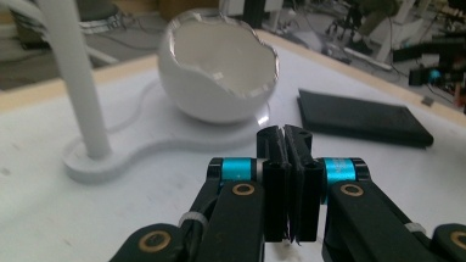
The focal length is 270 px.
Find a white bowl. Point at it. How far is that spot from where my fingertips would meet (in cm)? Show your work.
Where the fingertips would meet: at (280, 163), depth ≈ 11.4 cm
White bowl: at (217, 63), depth ≈ 33.7 cm
Ahead = object depth − fingertip depth = 33.7 − 11.4 = 22.3 cm
Right of the fingertips ≈ -6.2 cm
Down from the fingertips ≈ -11.3 cm
Distance = √(ahead² + right² + down²) = √(22.3² + (-6.2)² + (-11.3)²) = 25.8 cm
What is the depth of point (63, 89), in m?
0.338
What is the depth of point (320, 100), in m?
0.402
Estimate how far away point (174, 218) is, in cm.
22.7
